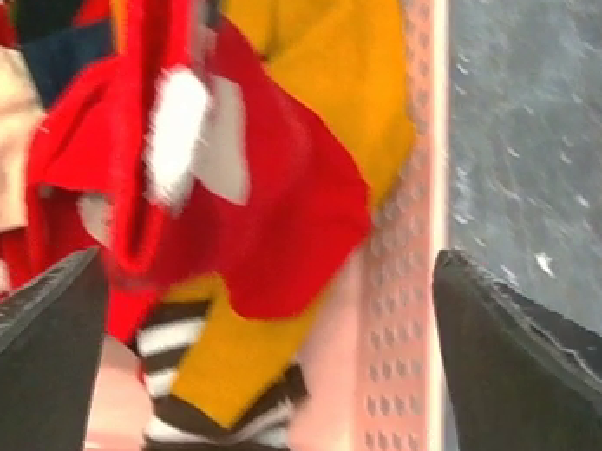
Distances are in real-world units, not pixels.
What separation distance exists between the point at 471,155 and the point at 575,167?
6.5cm

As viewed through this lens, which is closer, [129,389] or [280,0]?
[129,389]

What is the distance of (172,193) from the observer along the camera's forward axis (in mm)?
118

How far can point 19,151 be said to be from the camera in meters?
0.309

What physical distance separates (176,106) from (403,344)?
22.4 centimetres

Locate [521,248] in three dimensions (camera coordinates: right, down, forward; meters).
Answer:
(0.119, 0.012, 0.411)

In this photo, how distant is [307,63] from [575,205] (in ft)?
0.595

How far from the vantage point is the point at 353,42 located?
357 millimetres

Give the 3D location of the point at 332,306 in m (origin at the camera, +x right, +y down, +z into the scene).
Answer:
(0.015, 0.039, 0.374)

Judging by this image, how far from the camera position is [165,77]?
0.122 meters

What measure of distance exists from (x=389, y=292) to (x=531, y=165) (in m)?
0.138

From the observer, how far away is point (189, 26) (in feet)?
0.403

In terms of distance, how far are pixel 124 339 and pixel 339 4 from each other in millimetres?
185

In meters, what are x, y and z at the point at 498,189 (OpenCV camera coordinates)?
(0.109, -0.020, 0.417)

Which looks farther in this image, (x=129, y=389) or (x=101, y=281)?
(x=129, y=389)

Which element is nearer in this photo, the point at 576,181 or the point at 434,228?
the point at 434,228

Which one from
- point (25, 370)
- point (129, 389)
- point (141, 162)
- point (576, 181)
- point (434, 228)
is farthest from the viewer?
point (576, 181)

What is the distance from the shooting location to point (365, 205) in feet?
1.019

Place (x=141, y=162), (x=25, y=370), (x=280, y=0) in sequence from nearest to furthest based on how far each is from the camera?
(x=25, y=370)
(x=141, y=162)
(x=280, y=0)

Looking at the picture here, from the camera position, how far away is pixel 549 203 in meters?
0.423

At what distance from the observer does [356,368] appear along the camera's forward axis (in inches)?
14.52

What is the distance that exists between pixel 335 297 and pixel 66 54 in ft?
0.562

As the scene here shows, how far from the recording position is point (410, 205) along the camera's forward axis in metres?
0.335
